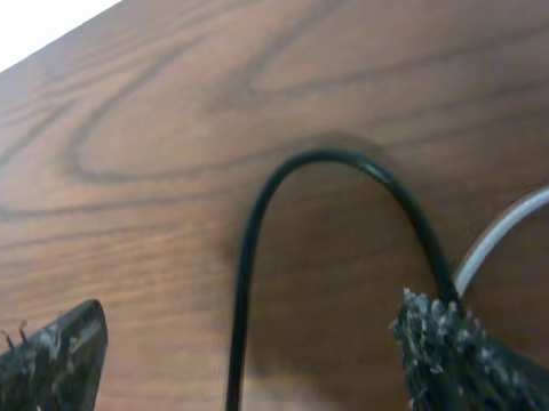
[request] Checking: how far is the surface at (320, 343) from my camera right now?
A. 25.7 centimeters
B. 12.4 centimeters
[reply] B. 12.4 centimeters
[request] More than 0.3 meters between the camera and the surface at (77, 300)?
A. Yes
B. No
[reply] B. No
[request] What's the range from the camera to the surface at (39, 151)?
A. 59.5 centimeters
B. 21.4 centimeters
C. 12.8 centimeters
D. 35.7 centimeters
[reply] B. 21.4 centimeters
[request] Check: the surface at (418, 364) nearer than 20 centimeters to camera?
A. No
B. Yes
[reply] B. Yes
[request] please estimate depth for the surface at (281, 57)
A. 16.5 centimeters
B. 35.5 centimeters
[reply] A. 16.5 centimeters
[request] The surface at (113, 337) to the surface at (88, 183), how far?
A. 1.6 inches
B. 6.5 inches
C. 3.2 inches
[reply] C. 3.2 inches
